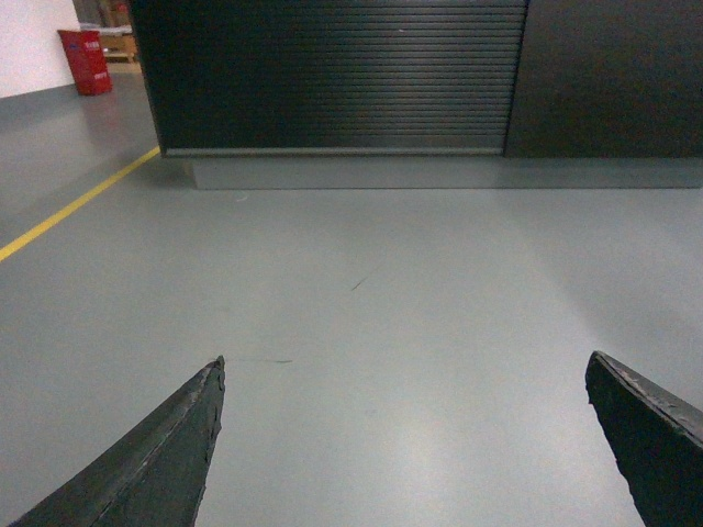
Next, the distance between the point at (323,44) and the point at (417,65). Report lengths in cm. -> About 35 centimeters.
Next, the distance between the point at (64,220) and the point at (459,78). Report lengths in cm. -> About 156 centimeters.
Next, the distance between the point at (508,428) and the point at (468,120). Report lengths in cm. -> About 124 centimeters.
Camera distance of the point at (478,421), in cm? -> About 84 centimeters.
